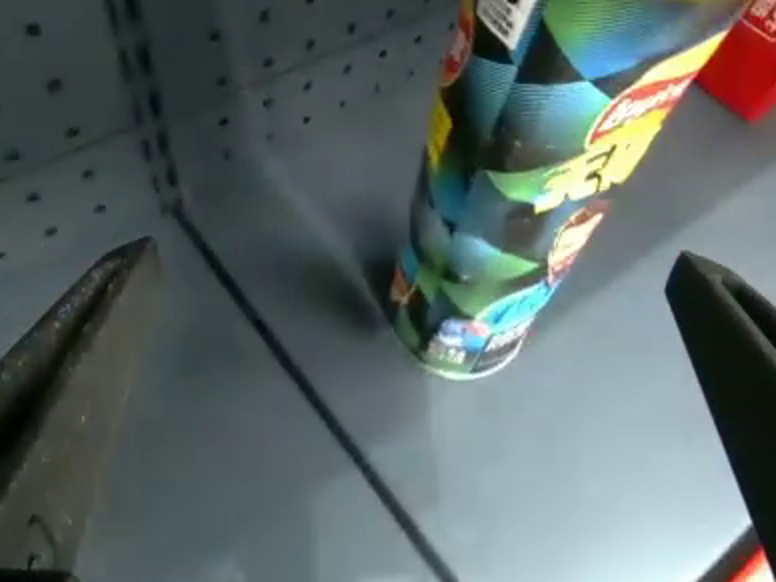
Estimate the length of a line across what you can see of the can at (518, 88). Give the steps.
True size ≈ 5.8 cm
Edge pixels: (453, 43), (632, 166)
Size in pixels = sqrt((632 - 453)^2 + (166 - 43)^2) = 217 px
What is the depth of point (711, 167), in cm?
36.6
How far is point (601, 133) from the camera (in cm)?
16.1
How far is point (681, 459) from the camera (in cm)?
27.9
